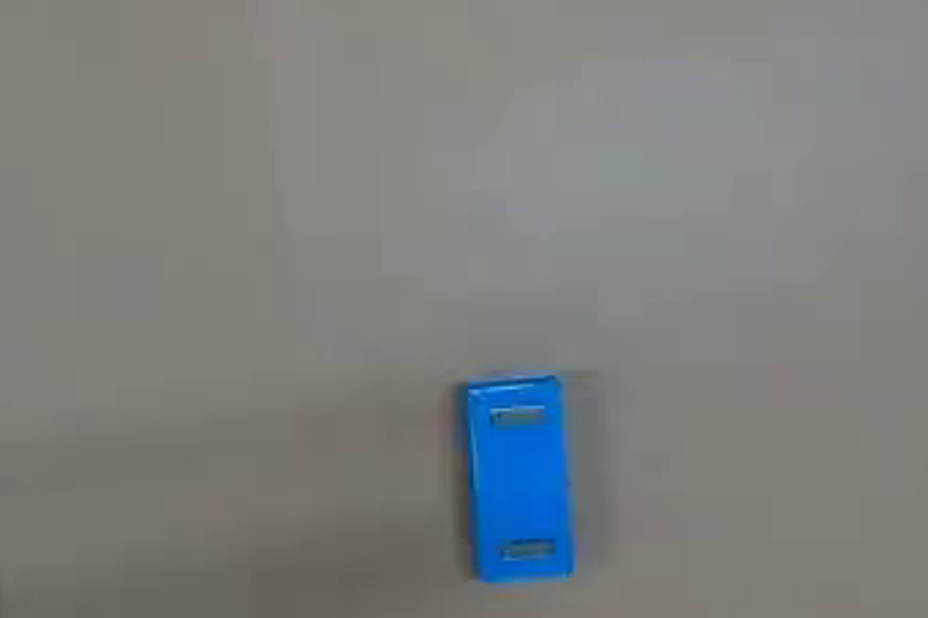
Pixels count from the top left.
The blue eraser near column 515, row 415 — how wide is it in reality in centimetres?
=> 5.1 cm
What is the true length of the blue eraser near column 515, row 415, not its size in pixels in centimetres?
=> 10.9 cm
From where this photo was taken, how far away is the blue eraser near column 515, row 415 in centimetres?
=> 56.5 cm
